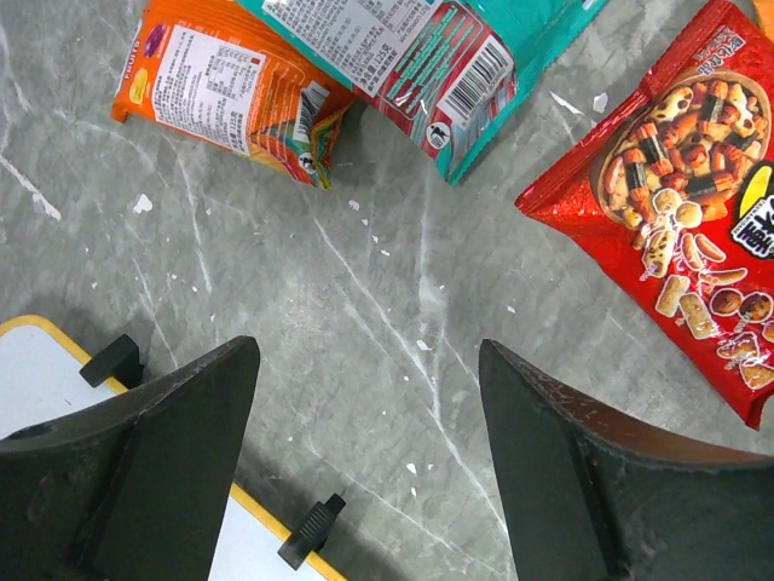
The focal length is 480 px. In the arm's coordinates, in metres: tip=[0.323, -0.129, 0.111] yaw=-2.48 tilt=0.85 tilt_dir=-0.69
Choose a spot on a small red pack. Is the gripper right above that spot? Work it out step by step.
Small red pack: pixel (662, 194)
Going straight down, the gripper lands at: (438, 322)
Error right in the image ≈ 0.095 m
Error up in the image ≈ 0.057 m
Image right, in the arm's axes = (cos(yaw), sin(yaw)) = (cos(-2.48), sin(-2.48)) = (-0.789, -0.614)
Image up, in the arm's axes = (-sin(yaw), cos(yaw)) = (0.614, -0.789)
Move = error right × image right + error up × image up = 0.095 × (-0.789, -0.614) + 0.057 × (0.614, -0.789) = (-0.040, -0.103) m
Target = tip + move = (0.323, -0.129) + (-0.040, -0.103) = (0.283, -0.232) m
Distance to move = √((-0.040)² + (-0.103)²) = 0.110 m
Lined up (within 0.02 m)? 0.110 ≥ 0.02, so no
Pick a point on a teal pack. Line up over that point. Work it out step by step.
Teal pack: pixel (448, 67)
Going straight down, the gripper lands at: (438, 322)
Error right in the image ≈ 0.011 m
Error up in the image ≈ 0.113 m
Image right, in the arm's axes = (cos(yaw), sin(yaw)) = (cos(-2.48), sin(-2.48)) = (-0.789, -0.614)
Image up, in the arm's axes = (-sin(yaw), cos(yaw)) = (0.614, -0.789)
Move = error right × image right + error up × image up = 0.011 × (-0.789, -0.614) + 0.113 × (0.614, -0.789) = (0.061, -0.096) m
Target = tip + move = (0.323, -0.129) + (0.061, -0.096) = (0.384, -0.225) m
Distance to move = √(0.061² + (-0.096)²) = 0.114 m
Lined up before the move (within 0.02 m)? 0.114 ≥ 0.02, so no
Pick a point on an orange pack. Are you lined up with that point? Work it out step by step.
Orange pack: pixel (208, 72)
Going straight down, the gripper lands at: (438, 322)
Error right in the image ≈ -0.102 m
Error up in the image ≈ 0.121 m
Image right, in the arm's axes = (cos(yaw), sin(yaw)) = (cos(-2.48), sin(-2.48)) = (-0.789, -0.614)
Image up, in the arm's axes = (-sin(yaw), cos(yaw)) = (0.614, -0.789)
Move = error right × image right + error up × image up = -0.102 × (-0.789, -0.614) + 0.121 × (0.614, -0.789) = (0.155, -0.033) m
Target = tip + move = (0.323, -0.129) + (0.155, -0.033) = (0.478, -0.162) m
Distance to move = √(0.155² + (-0.033)²) = 0.158 m
Lined up (within 0.02 m)? 0.158 ≥ 0.02, so no
